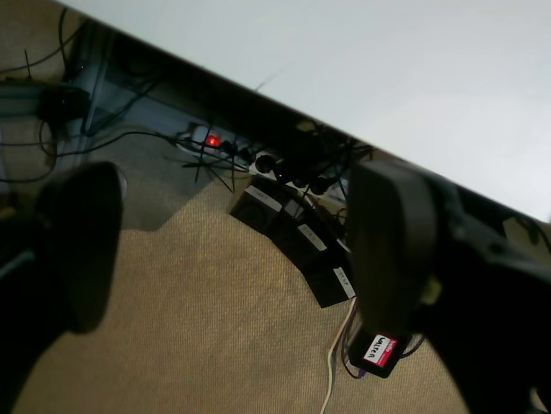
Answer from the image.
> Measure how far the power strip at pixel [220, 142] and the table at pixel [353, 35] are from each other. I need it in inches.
27.4
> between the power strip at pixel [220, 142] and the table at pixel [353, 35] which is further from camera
power strip
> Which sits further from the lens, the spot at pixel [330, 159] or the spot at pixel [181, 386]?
spot at pixel [181, 386]
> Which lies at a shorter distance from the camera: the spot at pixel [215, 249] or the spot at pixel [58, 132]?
spot at pixel [58, 132]
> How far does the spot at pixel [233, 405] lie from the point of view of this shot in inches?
43.7
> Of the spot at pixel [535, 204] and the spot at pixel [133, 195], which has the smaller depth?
spot at pixel [535, 204]
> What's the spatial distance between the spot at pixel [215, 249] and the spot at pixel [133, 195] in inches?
9.6
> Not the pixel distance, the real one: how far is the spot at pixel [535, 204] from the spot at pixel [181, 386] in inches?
43.6
